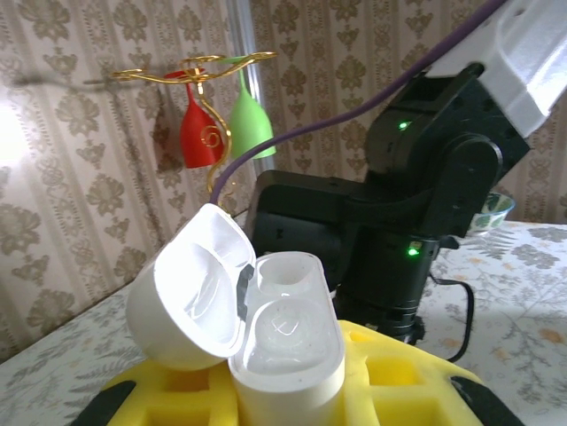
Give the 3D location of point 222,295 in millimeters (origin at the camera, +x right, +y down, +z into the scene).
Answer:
(-13, 17, 71)

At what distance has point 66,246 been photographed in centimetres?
53.2

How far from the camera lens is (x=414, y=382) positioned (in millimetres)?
65

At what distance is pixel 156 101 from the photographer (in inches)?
25.77

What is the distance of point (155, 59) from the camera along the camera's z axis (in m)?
0.647

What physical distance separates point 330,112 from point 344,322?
2.497 ft

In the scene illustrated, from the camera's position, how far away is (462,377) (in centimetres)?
6.2

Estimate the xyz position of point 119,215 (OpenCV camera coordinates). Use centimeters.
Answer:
(-29.5, 0.3, 60.6)

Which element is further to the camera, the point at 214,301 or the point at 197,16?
the point at 197,16

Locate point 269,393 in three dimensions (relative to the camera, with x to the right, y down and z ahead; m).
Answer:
(-0.003, 0.028, 0.053)

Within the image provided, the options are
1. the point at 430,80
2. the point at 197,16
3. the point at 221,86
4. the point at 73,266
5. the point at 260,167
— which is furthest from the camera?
the point at 260,167

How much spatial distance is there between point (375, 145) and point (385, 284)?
0.088 meters

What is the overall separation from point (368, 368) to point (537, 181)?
0.727 m

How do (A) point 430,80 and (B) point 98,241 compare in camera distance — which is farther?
(B) point 98,241

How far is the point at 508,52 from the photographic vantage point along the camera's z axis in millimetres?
180

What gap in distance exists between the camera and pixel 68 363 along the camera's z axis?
0.436 metres

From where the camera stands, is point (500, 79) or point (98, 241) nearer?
point (500, 79)

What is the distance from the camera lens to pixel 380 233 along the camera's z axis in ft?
0.695

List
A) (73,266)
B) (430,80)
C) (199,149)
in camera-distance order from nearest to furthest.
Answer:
(430,80), (73,266), (199,149)

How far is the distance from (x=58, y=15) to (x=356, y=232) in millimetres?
567

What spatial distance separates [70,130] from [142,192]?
0.520 ft

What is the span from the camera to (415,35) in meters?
0.652

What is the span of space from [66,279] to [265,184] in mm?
486
